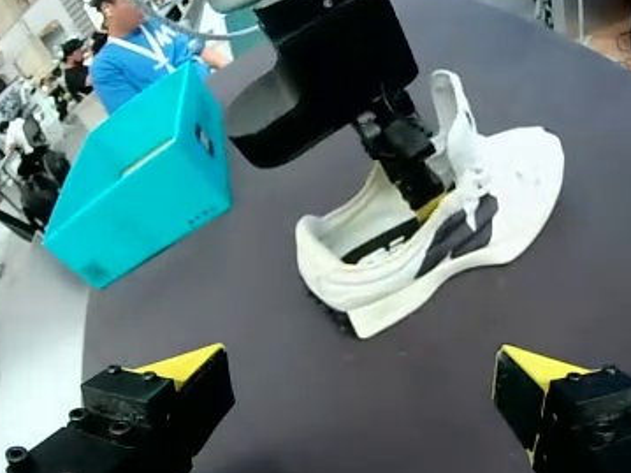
Is it more than 1 m from the camera to point x=178, y=36? Format: JSON

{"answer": true}

what depth is point x=322, y=431 at
(in metres) Format: JSON

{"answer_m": 0.302}

Judge whether point x=623, y=104 lies more than 0.63 m away from the camera. Format: JSON

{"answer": false}

Checking: how far is point x=478, y=162 from my camera right now, in metres? Format: JSON

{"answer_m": 0.279}

